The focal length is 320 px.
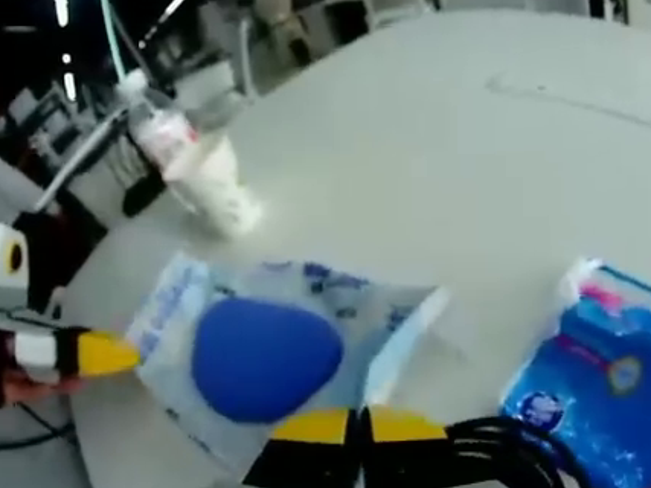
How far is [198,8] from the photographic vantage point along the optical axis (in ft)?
10.41

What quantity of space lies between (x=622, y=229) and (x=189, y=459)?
0.31 meters

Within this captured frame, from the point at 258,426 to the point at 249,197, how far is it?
0.19 meters

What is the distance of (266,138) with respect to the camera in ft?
1.40

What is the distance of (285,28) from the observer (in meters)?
3.48

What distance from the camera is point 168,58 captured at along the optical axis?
3443 mm

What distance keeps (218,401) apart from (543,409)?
168 mm

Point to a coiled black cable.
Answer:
(500,476)

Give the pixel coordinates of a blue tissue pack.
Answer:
(638, 394)

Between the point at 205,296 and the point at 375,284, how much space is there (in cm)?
12.8

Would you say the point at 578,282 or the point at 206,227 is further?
the point at 206,227

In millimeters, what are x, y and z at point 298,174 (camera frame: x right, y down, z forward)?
(-28, -69, 318)

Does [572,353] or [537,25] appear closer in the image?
[572,353]

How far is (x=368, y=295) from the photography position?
17.4cm

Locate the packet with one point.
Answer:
(183,313)

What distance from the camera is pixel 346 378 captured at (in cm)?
14.9

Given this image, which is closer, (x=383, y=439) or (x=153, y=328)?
(x=383, y=439)

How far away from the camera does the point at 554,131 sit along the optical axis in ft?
0.72

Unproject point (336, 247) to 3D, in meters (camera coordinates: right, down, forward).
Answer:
(0.007, 0.003, 0.226)

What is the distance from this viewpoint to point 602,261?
135 millimetres
